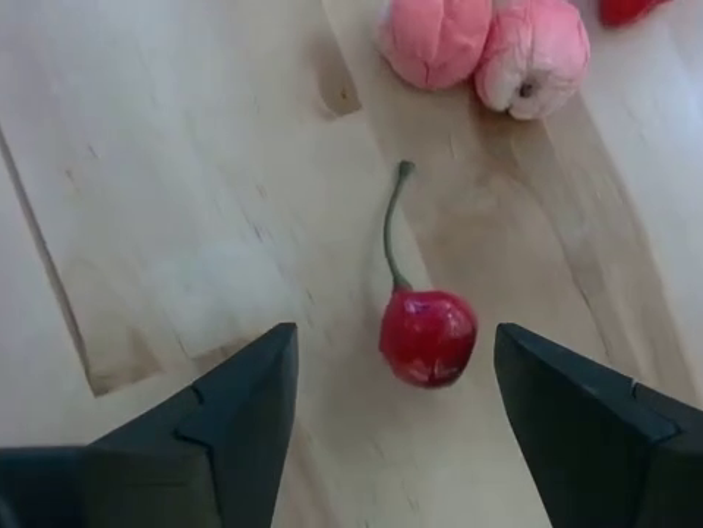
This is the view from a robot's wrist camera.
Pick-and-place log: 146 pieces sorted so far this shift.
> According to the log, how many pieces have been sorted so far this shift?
The log says 146 pieces have been sorted so far.
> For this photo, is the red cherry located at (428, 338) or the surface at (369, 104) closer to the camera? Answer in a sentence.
The red cherry located at (428, 338) is closer.
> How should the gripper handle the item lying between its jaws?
Close the jaws gently around its round body so that it isn't squashed and the thin stem isn't bent.
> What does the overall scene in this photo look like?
A shiny red cherry with a green stem lies on a pale wooden surface, between two dark gripper jaws. Two rounded pink objects sit close together near the top, and part of something red shows at the top right corner.
